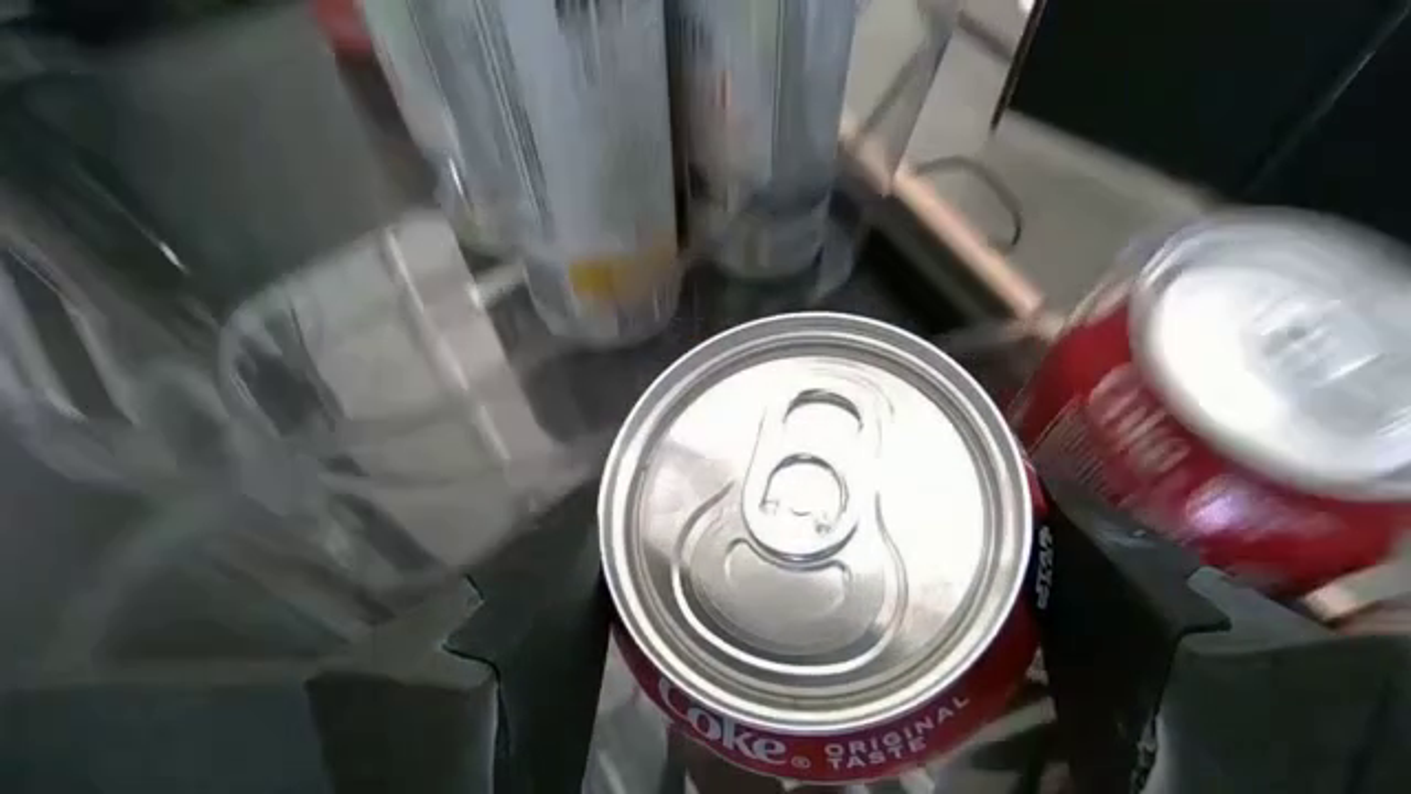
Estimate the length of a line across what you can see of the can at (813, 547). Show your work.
Actual size ≈ 5.0 cm
Edges: (603, 551), (1030, 544)
Size in pixels = sqrt((1030 - 603)^2 + (551 - 544)^2) = 427 px
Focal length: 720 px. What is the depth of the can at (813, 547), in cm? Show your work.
Distance = focal length * actual size / size in pixels = 720 * 5.0 / 427 = 8.4 cm
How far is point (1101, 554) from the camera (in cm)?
7.7
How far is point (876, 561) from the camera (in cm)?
8.2
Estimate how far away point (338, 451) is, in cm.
25.0
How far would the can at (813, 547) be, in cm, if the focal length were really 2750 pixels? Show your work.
Distance = focal length * actual size / size in pixels = 2750 * 5.0 / 427 = 32.2 cm
